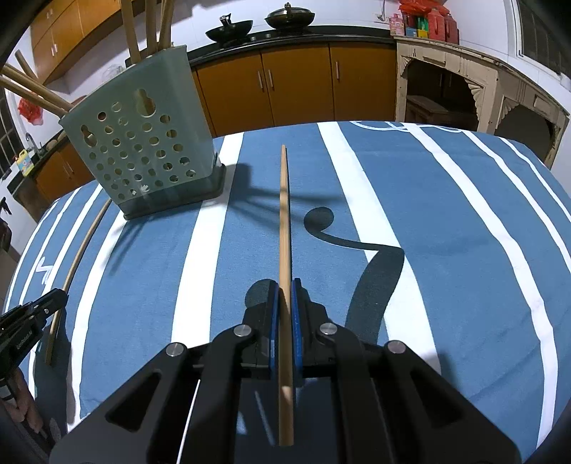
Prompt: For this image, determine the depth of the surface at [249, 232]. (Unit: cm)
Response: about 17.0 cm

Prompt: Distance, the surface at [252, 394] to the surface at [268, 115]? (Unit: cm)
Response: about 138.5 cm

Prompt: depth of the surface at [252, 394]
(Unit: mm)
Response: about 94 mm

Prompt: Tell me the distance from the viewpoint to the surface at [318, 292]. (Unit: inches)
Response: about 5.1 in

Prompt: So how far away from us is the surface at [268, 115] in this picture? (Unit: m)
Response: about 1.222 m

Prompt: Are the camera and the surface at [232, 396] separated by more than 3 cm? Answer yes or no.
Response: yes

